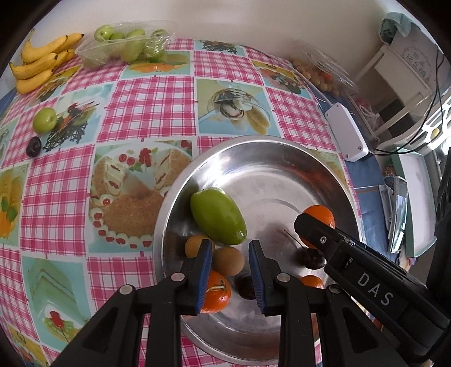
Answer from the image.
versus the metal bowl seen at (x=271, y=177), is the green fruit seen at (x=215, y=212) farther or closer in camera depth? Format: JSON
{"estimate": "closer"}
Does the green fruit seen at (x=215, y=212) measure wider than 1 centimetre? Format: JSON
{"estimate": true}
